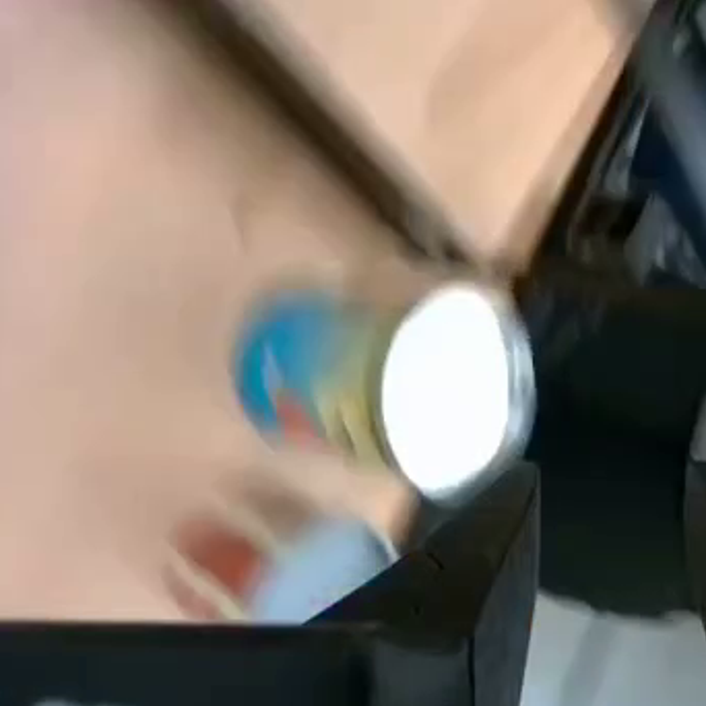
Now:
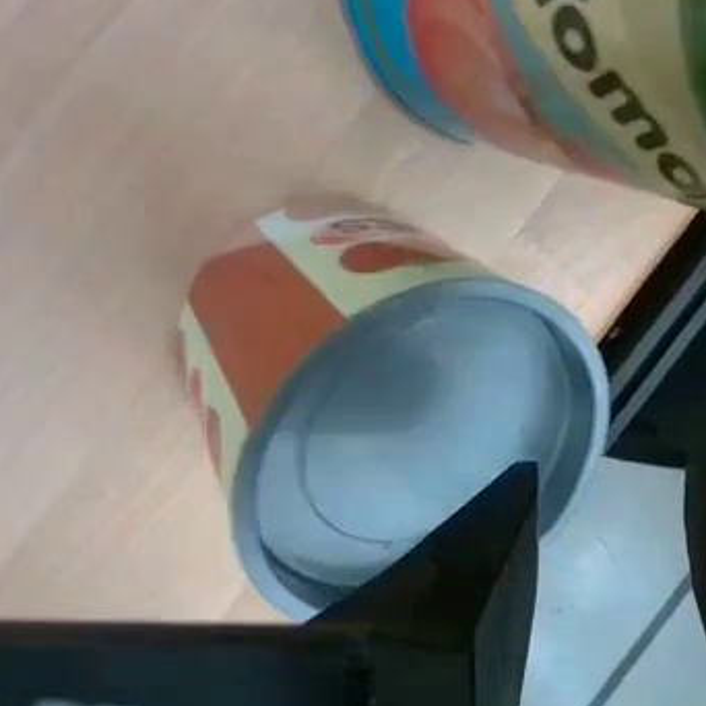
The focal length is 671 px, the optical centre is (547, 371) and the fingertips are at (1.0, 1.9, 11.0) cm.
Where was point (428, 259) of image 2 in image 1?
[301, 512]
